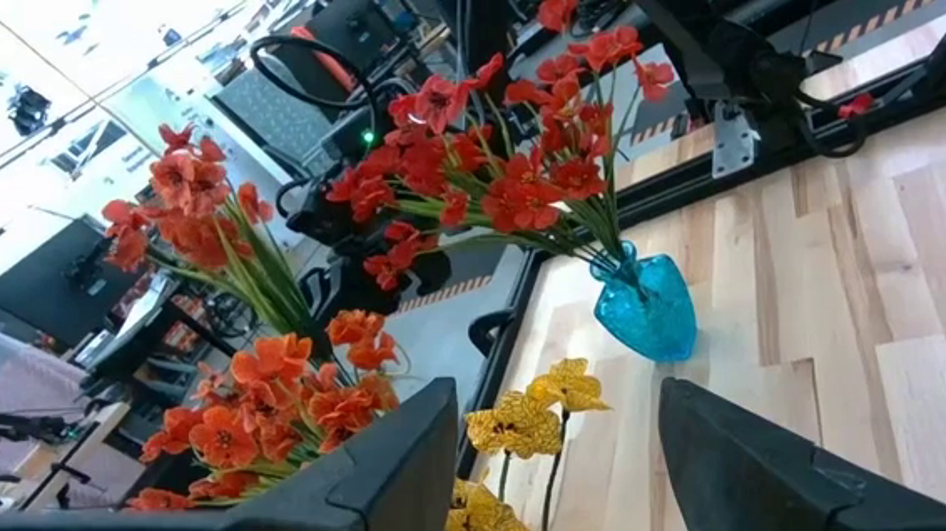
Question: The blue vase should sit in the middle of the final image. Adding canvas is not allowed, only trimming: which side, left or right?
Answer: left

Question: With a left-right mirroring error, which side of the gripper would the blue vase show up on in the camera image, right or left?
Answer: left

